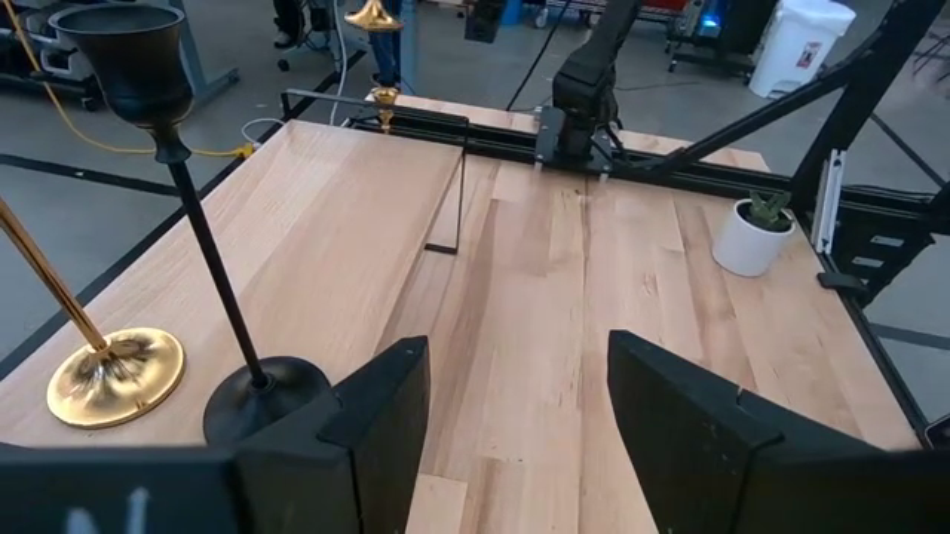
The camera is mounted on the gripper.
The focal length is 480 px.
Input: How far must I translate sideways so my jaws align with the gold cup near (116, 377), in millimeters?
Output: 215 mm left
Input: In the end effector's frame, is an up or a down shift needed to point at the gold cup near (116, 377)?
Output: down
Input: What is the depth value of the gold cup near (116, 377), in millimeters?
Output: 268 mm
